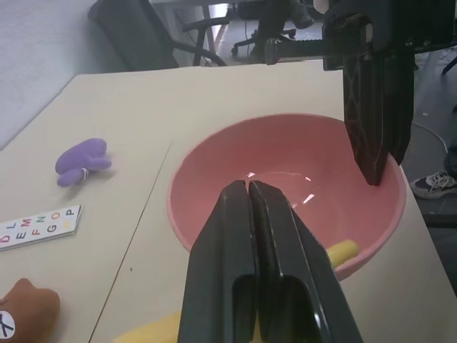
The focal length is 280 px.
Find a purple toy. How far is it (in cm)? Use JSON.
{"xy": [83, 159], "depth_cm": 50.3}
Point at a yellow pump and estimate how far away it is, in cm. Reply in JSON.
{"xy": [340, 251], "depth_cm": 10.6}
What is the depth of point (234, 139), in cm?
21.9
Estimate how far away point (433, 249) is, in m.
0.330
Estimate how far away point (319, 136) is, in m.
0.206
